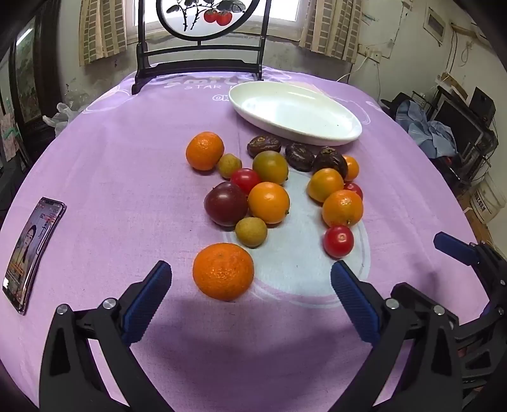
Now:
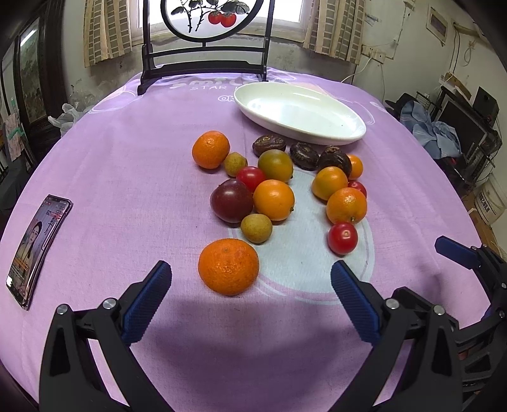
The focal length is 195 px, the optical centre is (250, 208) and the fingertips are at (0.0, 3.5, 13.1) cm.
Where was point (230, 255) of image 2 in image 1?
[224, 260]
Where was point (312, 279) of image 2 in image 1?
[307, 282]
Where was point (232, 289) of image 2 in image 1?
[226, 294]
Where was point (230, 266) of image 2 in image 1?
[225, 272]
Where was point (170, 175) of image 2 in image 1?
[162, 176]
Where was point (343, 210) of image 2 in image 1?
[339, 212]
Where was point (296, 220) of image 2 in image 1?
[291, 222]
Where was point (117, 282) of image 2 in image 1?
[110, 287]
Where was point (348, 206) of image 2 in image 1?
[344, 209]
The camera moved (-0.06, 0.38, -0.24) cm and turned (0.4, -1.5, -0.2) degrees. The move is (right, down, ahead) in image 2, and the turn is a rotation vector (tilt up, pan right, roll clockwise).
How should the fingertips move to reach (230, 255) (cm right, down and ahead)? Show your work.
In image 1: (224, 260)
Lens distortion: small
Corrected for the turn = (224, 260) rotated by (-0.4, 1.5, 0.2) degrees = (229, 261)
Parallax in y = 261 - 255 = 6 px, too small to triangulate
Depth: about 12.7 cm
Right of the camera = (x - centre x) * depth / focal length = (230 - 250) * 12.7 / 195 = -1.3 cm
Down from the camera = (y - centre y) * depth / focal length = (255 - 208) * 12.7 / 195 = 3.1 cm
From the fingertips = (right, down, depth) - fingertips = (-1.3, 3.1, 12.7) - (0.0, 3.5, 13.1) = (-1.3, -0.4, -0.4) cm
Between the fingers? yes
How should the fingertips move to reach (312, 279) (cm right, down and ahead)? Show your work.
In image 1: (307, 282)
Lens distortion: small
Corrected for the turn = (307, 282) rotated by (-0.4, 1.5, 0.2) degrees = (312, 284)
Parallax in y = 284 - 279 = 5 px, too small to triangulate
Depth: about 15.3 cm
Right of the camera: about 5.3 cm
Down from the camera: about 6.1 cm
From the fingertips = (right, down, depth) - fingertips = (5.3, 6.1, 15.3) - (0.0, 3.5, 13.1) = (5.3, 2.6, 2.2) cm
Between the fingers? no
